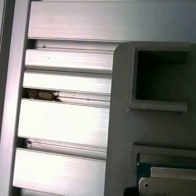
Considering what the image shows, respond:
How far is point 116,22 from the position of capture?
193mm

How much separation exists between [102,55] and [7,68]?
7.6 centimetres

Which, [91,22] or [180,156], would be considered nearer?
[180,156]

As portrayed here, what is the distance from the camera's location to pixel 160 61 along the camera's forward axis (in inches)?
6.88

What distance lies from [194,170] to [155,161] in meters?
0.040

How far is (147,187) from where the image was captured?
4.95 inches

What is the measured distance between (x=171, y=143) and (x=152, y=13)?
0.293 feet

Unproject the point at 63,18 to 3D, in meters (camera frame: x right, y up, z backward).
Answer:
(-0.027, 0.061, -0.202)

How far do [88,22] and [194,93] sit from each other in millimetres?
90

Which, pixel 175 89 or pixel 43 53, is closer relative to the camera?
pixel 175 89

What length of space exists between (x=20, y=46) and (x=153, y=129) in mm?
117

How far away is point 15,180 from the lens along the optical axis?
0.203m

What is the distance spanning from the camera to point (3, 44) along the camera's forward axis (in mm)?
204

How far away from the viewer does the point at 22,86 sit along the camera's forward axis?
0.672 feet

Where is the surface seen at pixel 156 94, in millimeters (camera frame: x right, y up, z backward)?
(38, 2, -178)

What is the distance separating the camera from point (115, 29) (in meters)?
0.192

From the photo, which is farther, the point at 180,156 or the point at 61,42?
the point at 61,42

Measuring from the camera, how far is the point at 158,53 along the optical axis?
16.1cm

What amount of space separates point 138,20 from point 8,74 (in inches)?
4.17

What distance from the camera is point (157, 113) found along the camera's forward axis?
0.176m

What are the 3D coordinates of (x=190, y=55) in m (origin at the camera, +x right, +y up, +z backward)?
(0.059, 0.027, -0.174)
